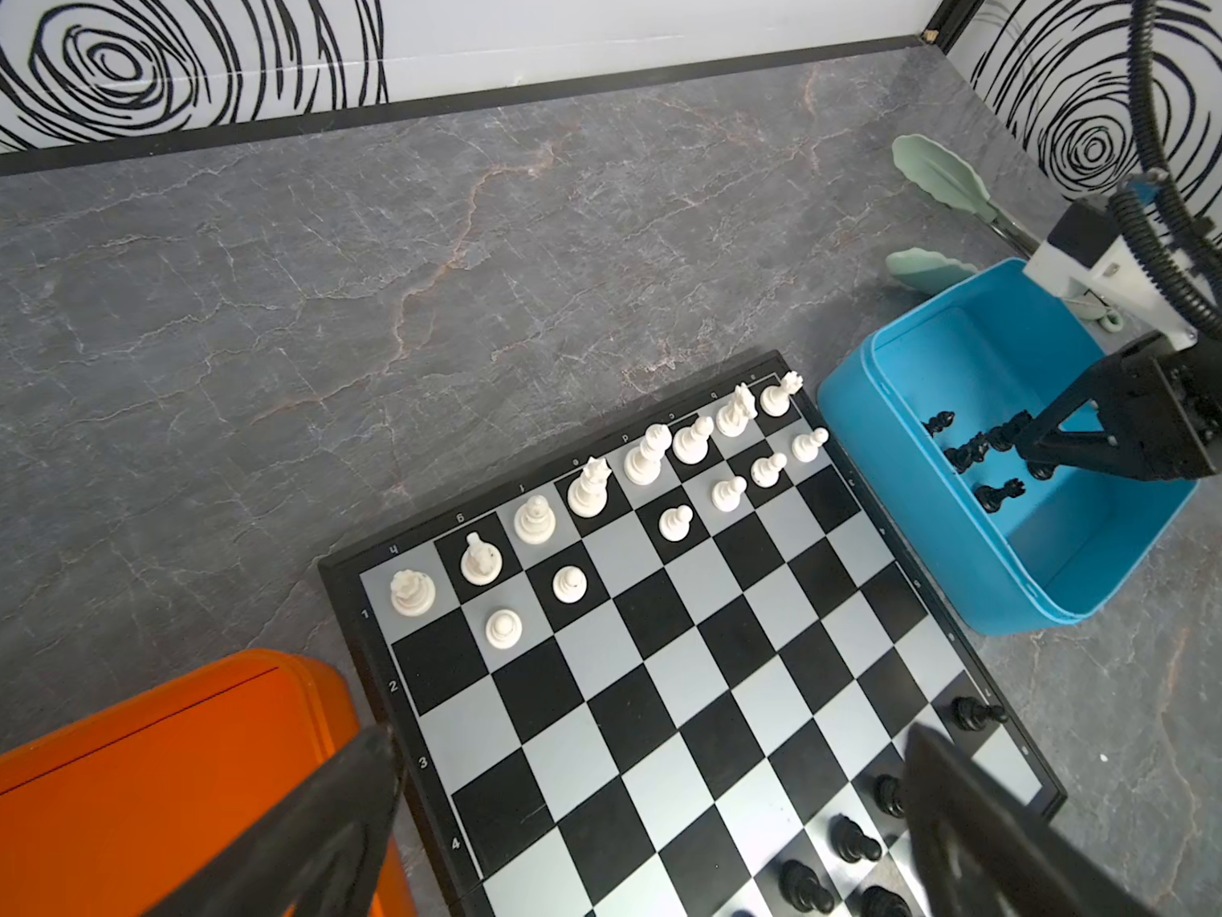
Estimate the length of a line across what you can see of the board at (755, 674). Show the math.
True size ≈ 28.0 cm
Opposite edges: (423, 831), (935, 589)
Apparent size = √((935 − 423)² + (831 − 589)²) = 566 px
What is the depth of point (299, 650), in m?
0.24
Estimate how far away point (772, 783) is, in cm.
25.2
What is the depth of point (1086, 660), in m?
0.34
